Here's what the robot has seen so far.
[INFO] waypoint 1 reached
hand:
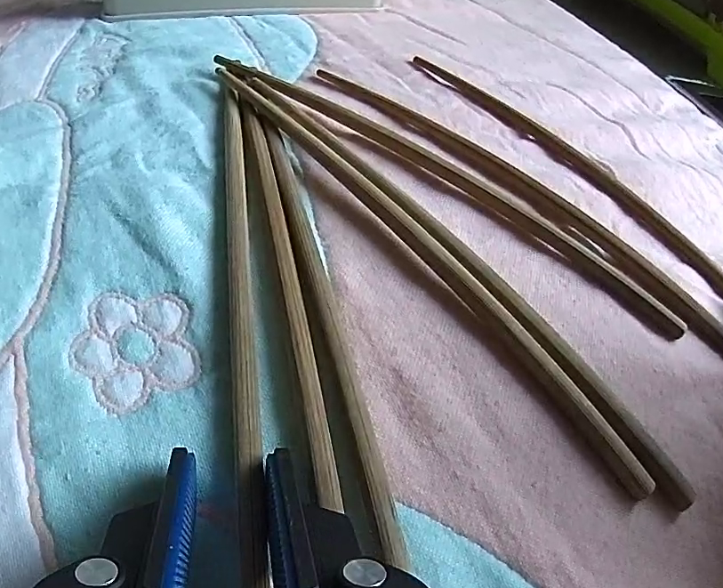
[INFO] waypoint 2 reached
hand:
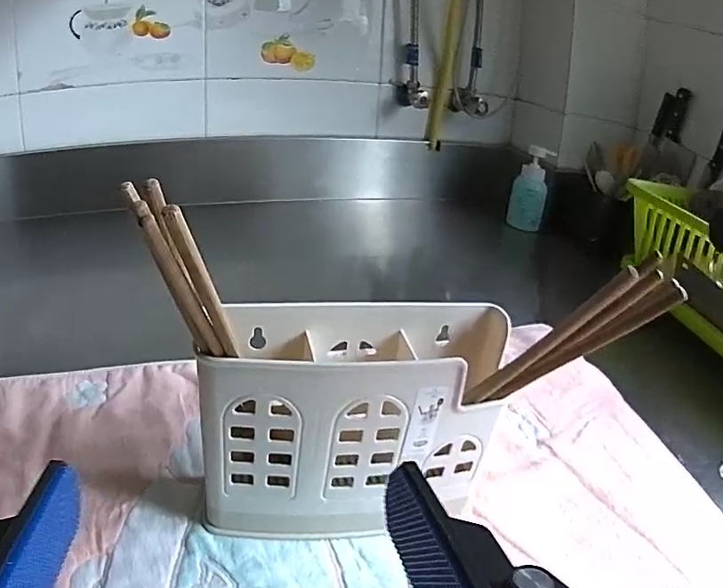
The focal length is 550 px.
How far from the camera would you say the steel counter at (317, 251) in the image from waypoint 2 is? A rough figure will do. 32 inches
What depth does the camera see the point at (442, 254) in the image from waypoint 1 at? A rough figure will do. 7 inches
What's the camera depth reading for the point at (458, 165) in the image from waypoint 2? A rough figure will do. 45 inches
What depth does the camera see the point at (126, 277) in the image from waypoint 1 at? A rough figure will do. 6 inches
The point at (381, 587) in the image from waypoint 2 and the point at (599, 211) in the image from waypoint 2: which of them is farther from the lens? the point at (599, 211) in the image from waypoint 2
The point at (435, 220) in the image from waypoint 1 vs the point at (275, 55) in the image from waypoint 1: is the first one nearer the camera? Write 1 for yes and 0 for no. 1
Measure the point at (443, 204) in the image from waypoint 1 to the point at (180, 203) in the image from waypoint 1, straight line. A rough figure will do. 4 inches
